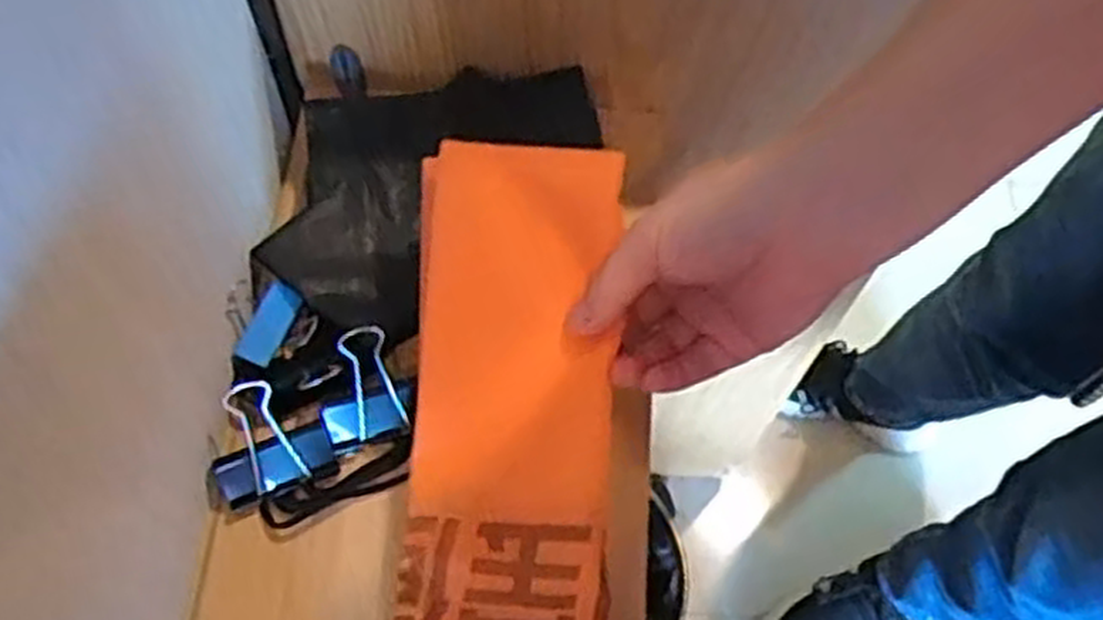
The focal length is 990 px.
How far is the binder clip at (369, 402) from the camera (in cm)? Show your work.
Edges: (358, 327), (357, 450)
Physical span ≈ 5.7 cm
Apparent span = sqrt((358 - 357)^2 + (450 - 327)^2) = 123 px
Depth = focal length * physical span / apparent span = 990 * 5.7 / 123 = 45.9 cm
